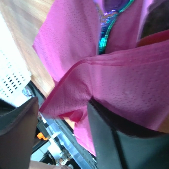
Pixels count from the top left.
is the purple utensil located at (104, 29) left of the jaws no
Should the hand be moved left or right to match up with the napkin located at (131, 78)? Should be right.
